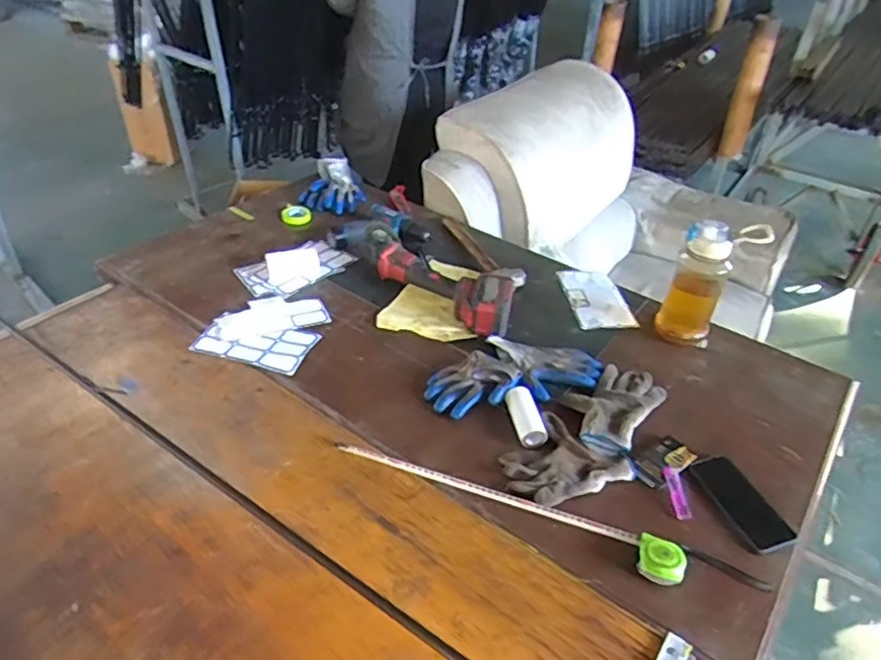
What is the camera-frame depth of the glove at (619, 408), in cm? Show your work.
Edges: (581, 440), (663, 387)
Actual size across the view ~ 16.0 cm
Size in the image = sqrt((663 - 581)**2 + (440 - 387)**2) = 98 px
Focal length ~ 620 px
Depth = focal length * actual size / size in the image = 620 * 16.0 / 98 = 101.2 cm
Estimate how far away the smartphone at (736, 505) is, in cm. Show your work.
Edges: (700, 459), (780, 548)
Actual size across the view ~ 17.5 cm
Size in the image = sqrt((780 - 700)**2 + (548 - 459)**2) = 120 px
Depth = focal length * actual size / size in the image = 620 * 17.5 / 120 = 90.4 cm
